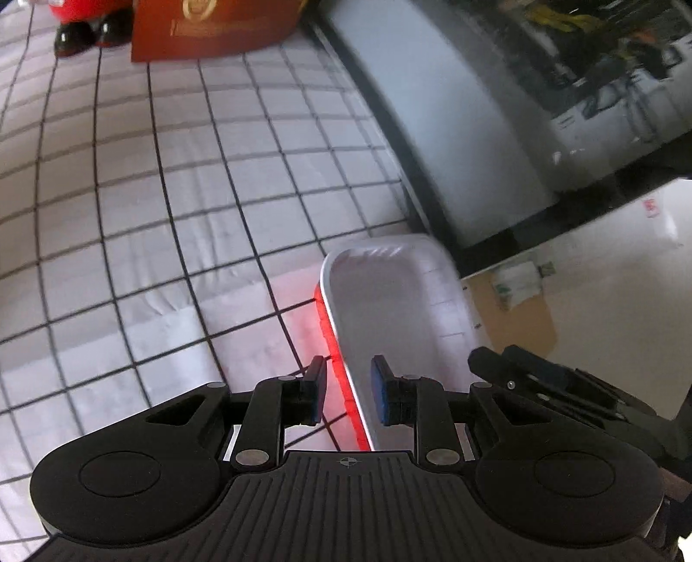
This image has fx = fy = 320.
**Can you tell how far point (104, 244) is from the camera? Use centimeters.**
14.4 centimeters

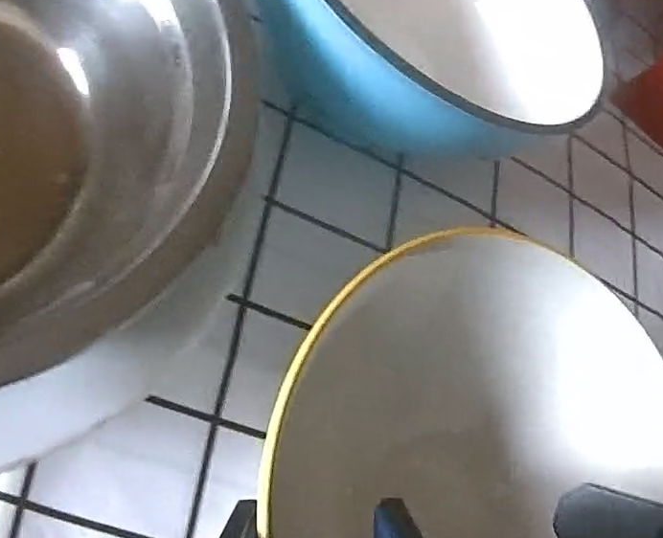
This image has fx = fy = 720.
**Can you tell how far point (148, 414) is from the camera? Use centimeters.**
20.8 centimeters

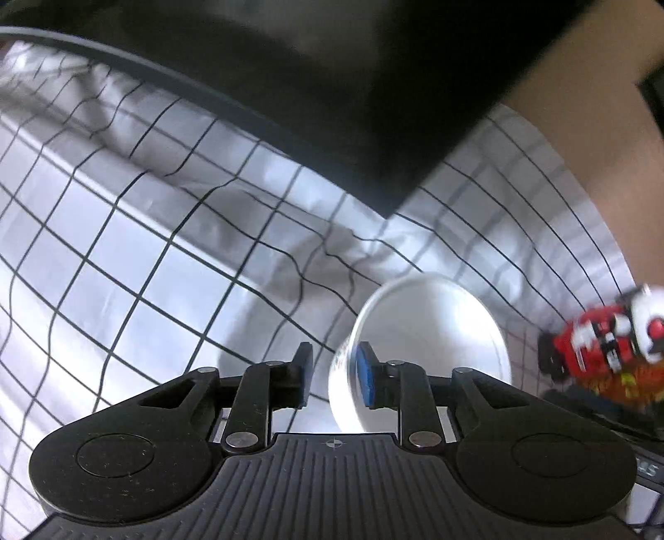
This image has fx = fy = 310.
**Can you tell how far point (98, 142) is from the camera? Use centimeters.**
17.5 centimeters

